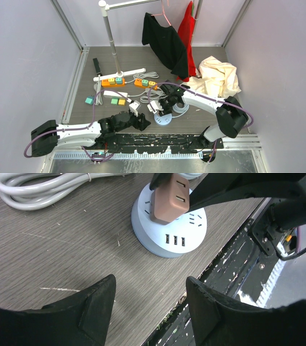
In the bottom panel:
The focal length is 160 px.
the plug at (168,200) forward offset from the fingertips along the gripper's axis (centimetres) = 6.3
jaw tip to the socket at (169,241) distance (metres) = 0.070
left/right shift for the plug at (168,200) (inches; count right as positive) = 0.7
